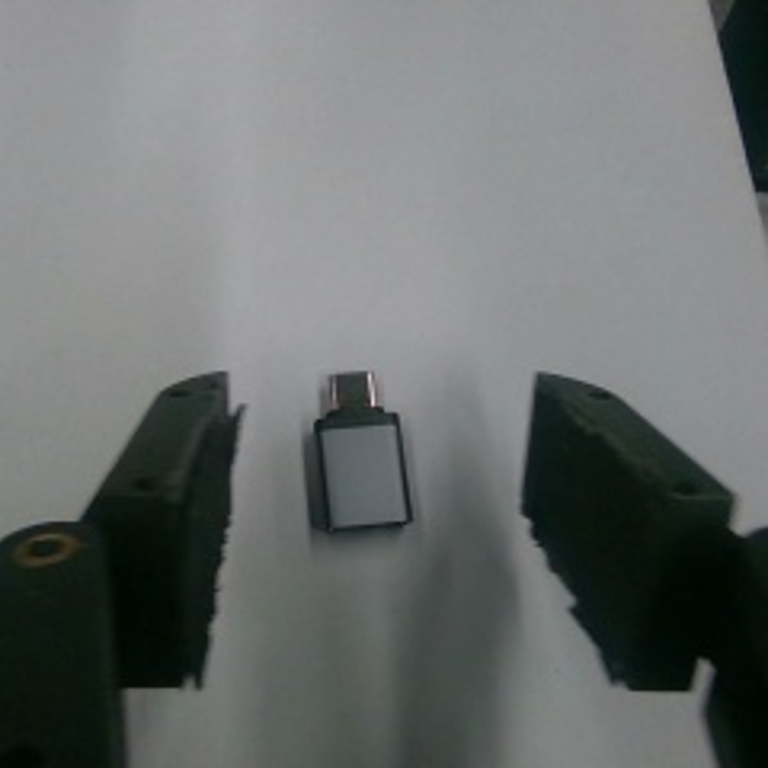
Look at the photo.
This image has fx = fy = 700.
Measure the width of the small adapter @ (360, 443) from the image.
The small adapter @ (360, 443): about 14 millimeters.
